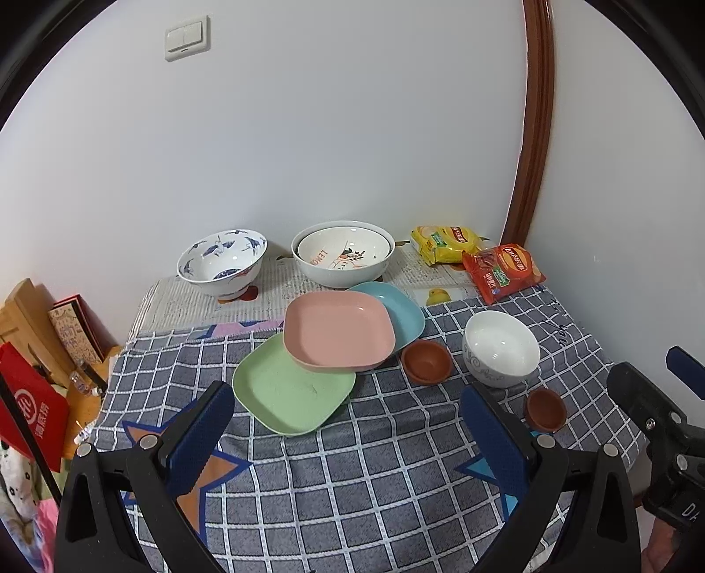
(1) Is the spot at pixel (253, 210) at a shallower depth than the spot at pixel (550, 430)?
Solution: No
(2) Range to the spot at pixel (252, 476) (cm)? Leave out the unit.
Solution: 25
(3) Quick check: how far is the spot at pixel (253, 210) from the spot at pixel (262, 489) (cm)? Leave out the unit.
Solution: 51
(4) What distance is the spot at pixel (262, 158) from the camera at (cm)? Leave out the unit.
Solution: 46
